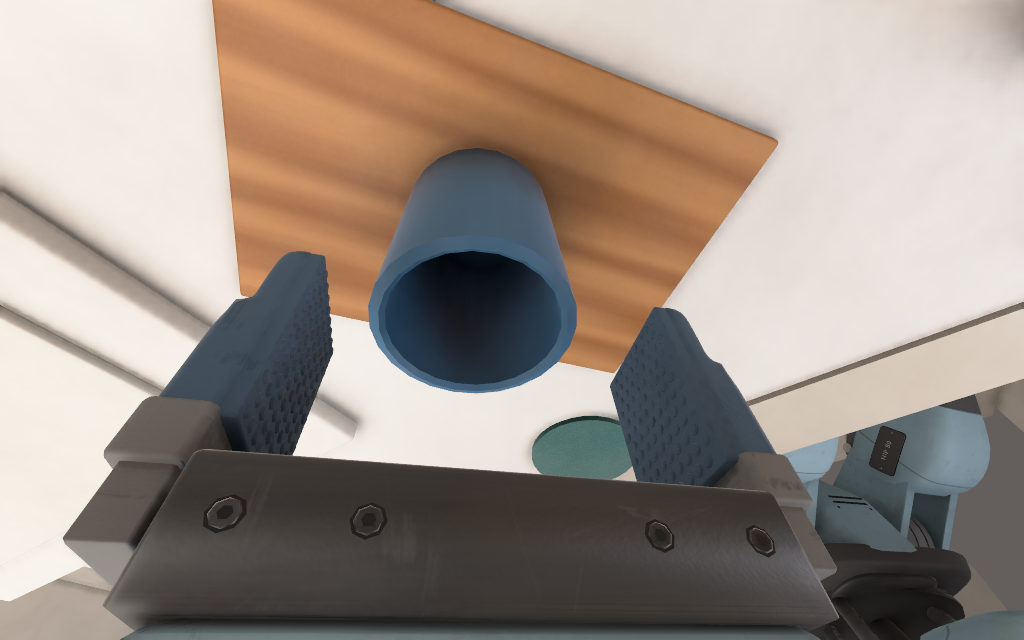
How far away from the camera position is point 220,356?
79mm

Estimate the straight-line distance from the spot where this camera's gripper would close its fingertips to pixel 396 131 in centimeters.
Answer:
12.5

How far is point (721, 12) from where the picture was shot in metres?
0.181

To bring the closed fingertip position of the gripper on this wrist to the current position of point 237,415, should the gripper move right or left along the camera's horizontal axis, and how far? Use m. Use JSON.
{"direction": "left", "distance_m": 0.040}

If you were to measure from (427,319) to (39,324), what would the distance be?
0.250 metres

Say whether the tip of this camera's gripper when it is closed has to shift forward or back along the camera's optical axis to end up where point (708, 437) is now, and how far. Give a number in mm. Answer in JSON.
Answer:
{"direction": "back", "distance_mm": 36}

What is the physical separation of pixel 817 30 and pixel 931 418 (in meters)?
0.872

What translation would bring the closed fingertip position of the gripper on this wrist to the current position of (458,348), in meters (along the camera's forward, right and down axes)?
(0.067, -0.018, 0.010)

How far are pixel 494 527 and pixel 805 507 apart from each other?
0.215 ft

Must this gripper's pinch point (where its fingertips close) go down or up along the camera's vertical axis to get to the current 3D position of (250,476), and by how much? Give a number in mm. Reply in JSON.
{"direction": "down", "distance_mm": 18}

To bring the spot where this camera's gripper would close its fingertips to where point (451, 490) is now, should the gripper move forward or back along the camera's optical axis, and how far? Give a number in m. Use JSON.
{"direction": "back", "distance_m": 0.069}

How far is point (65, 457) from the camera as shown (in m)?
0.328

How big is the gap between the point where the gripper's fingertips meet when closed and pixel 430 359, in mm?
63

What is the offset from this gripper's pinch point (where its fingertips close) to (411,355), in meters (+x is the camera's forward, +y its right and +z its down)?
(0.046, -0.035, 0.012)

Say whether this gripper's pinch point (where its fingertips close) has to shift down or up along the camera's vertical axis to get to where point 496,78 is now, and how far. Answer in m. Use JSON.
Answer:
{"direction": "up", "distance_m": 0.111}

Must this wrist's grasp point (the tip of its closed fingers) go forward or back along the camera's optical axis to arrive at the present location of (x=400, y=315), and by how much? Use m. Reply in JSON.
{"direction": "forward", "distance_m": 0.048}

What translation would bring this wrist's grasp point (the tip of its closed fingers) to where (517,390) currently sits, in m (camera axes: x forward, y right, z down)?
(0.208, 0.012, 0.054)

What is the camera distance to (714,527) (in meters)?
0.067

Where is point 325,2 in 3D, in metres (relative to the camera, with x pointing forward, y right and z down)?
(0.167, -0.074, -0.127)

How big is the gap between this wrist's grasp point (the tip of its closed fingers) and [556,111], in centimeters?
12.4
